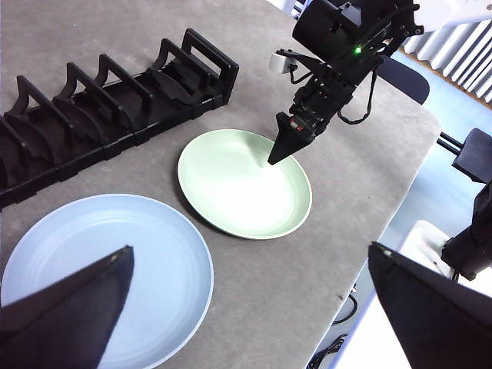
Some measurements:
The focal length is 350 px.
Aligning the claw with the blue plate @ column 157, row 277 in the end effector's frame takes 10 cm left and 16 cm down.
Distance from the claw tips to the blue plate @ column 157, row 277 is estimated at 29 cm.
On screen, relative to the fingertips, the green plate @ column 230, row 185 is higher.
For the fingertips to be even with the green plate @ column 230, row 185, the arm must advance 36 cm.
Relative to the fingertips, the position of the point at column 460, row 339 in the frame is lower.
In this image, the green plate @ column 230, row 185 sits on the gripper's left.
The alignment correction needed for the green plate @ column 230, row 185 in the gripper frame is 3 cm left and 11 cm down.
